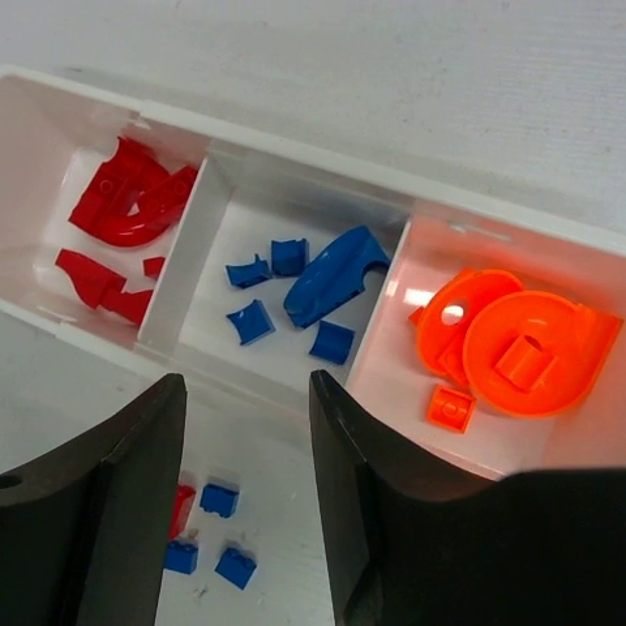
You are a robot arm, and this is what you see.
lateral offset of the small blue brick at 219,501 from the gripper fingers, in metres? left 0.015 m
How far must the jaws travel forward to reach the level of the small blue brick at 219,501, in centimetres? approx. 0.5 cm
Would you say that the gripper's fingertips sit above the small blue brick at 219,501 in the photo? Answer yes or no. yes
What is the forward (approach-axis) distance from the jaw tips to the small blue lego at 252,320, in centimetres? approx. 6.7 cm
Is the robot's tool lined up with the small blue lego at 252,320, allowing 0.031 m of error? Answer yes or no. no
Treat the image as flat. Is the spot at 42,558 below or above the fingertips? below
